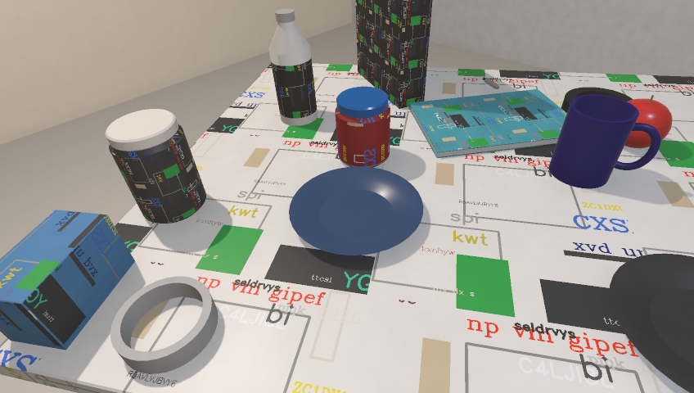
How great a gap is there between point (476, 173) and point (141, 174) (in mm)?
442

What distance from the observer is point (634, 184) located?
528 millimetres

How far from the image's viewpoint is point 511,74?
821mm

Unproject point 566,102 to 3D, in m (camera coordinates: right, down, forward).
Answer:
(0.379, -0.161, 0.671)

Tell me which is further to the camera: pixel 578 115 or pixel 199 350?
pixel 578 115

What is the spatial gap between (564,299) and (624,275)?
6.7 centimetres

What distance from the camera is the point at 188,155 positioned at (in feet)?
1.606

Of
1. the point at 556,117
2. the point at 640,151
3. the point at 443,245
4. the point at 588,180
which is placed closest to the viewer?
the point at 443,245

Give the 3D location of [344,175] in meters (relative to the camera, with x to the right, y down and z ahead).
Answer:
(-0.004, -0.030, 0.554)

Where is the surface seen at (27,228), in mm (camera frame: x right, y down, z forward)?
(-1603, 158, 1953)

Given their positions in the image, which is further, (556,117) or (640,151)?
(556,117)

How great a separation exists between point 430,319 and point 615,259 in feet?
0.739

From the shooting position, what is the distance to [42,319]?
35.0 centimetres

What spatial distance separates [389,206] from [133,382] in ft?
1.092

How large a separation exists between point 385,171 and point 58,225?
1.273 ft

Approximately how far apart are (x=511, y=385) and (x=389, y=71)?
55.8 cm

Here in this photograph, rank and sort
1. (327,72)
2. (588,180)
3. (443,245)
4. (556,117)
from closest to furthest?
(443,245)
(588,180)
(556,117)
(327,72)

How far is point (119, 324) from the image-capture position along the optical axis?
370mm

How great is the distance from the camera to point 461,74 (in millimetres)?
834

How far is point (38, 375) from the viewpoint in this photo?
1.198 feet

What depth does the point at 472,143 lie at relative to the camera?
0.605 m

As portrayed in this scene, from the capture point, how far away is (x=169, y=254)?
0.471 m
